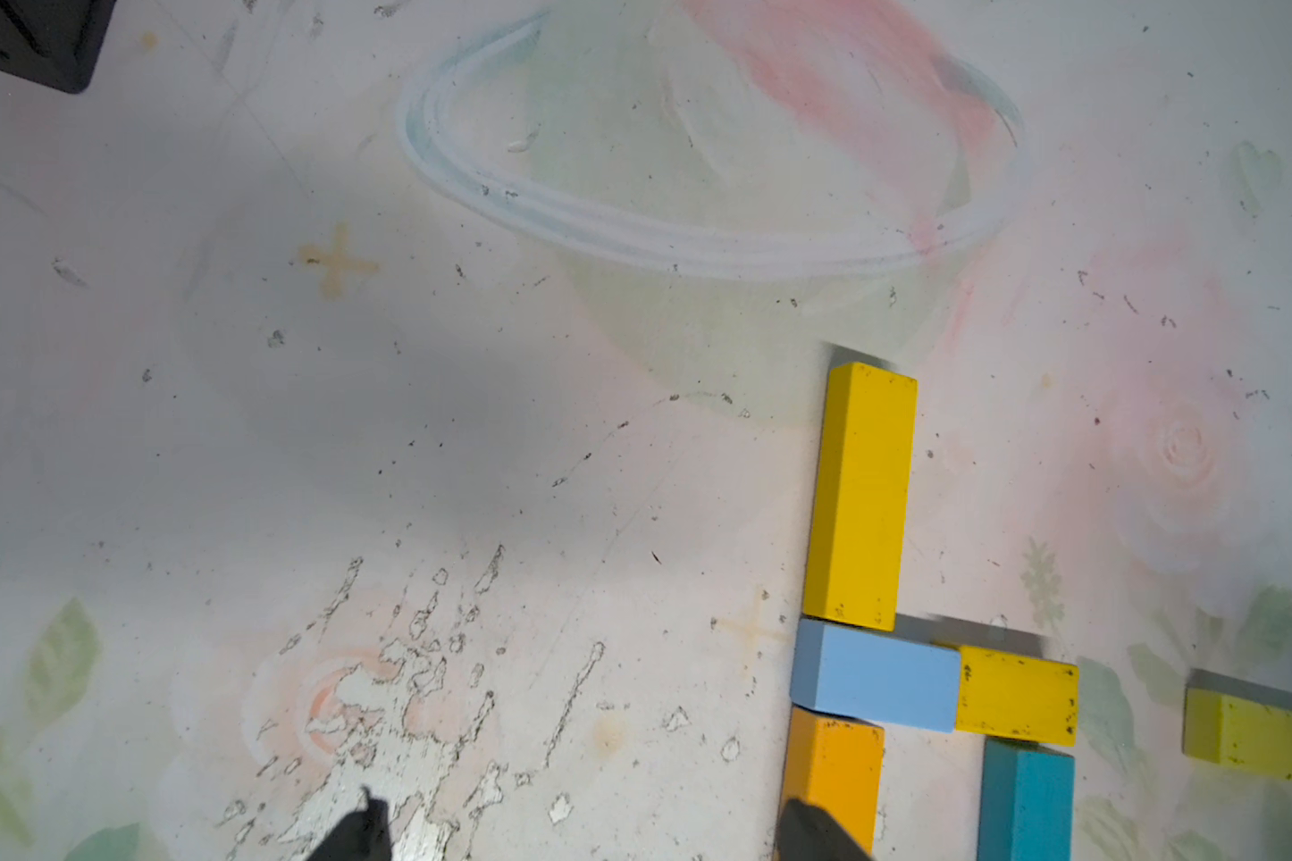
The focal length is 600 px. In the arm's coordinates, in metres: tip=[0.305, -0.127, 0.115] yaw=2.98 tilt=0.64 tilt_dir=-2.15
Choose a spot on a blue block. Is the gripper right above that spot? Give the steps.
Blue block: pixel (867, 675)
Going straight down, the gripper lands at: (494, 674)
Gap right in the image ≈ 0.129 m
Gap up in the image ≈ -0.004 m
Image right, in the arm's axes = (cos(yaw), sin(yaw)) = (cos(2.98), sin(2.98)) = (-0.987, 0.161)
Image up, in the arm's axes = (-sin(yaw), cos(yaw)) = (-0.161, -0.987)
Move = gap right × image right + gap up × image up = 0.129 × (-0.987, 0.161) + (-0.004) × (-0.161, -0.987) = (-0.127, 0.025) m
Target = tip + move = (0.305, -0.127) + (-0.127, 0.025) = (0.178, -0.102) m
Distance to move = √((-0.127)² + 0.025²) = 0.129 m
Lined up (within 0.02 m)? 0.129 ≥ 0.02, so no
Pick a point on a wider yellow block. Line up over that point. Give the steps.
Wider yellow block: pixel (1290, 746)
Going straight down, the gripper lands at: (494, 674)
Gap right in the image ≈ 0.352 m
Gap up in the image ≈ -0.045 m
Image right, in the arm's axes = (cos(yaw), sin(yaw)) = (cos(2.98), sin(2.98)) = (-0.987, 0.161)
Image up, in the arm's axes = (-sin(yaw), cos(yaw)) = (-0.161, -0.987)
Move = gap right × image right + gap up × image up = 0.352 × (-0.987, 0.161) + (-0.045) × (-0.161, -0.987) = (-0.340, 0.101) m
Target = tip + move = (0.305, -0.127) + (-0.340, 0.101) = (-0.035, -0.026) m
Distance to move = √((-0.340)² + 0.101²) = 0.355 m
Lined up before the move (within 0.02 m)? 0.355 ≥ 0.02, so no
